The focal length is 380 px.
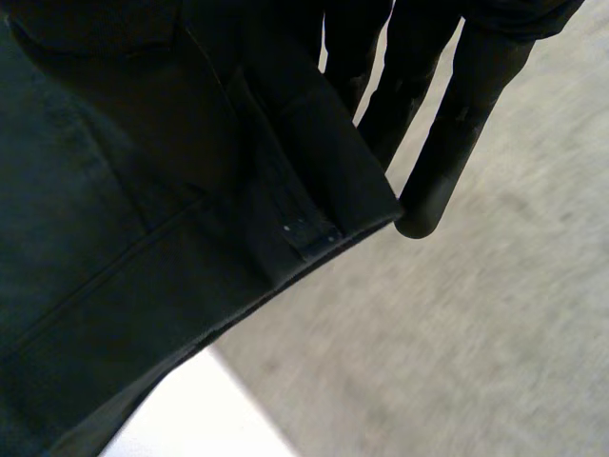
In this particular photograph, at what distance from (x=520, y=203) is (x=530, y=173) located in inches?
1.84

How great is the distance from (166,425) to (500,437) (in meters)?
0.495

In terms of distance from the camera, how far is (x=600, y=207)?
1.756 ft

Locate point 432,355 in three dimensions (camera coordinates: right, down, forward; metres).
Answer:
(0.214, 0.212, 0.608)

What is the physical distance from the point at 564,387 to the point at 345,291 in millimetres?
351

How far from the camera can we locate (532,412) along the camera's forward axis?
0.555 m

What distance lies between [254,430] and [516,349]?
1.460 ft

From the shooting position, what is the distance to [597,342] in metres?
0.533

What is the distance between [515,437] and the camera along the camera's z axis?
56.0 centimetres

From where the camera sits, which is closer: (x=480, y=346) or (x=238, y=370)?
(x=480, y=346)

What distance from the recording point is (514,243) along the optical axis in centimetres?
57.4

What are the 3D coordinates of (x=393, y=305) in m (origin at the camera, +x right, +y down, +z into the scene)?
(0.156, 0.135, 0.633)

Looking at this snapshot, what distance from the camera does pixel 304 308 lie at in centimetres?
68.5

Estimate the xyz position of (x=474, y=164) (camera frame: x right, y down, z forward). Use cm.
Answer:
(27.6, -9.7, 59.4)

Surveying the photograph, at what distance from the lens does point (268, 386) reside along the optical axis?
0.702 m

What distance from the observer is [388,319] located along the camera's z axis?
2.083ft

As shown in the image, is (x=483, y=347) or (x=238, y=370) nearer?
(x=483, y=347)

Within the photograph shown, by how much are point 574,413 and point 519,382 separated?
0.255 ft

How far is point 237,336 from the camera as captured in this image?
28.71 inches

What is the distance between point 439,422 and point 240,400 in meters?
0.342

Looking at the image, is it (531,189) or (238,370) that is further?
(238,370)
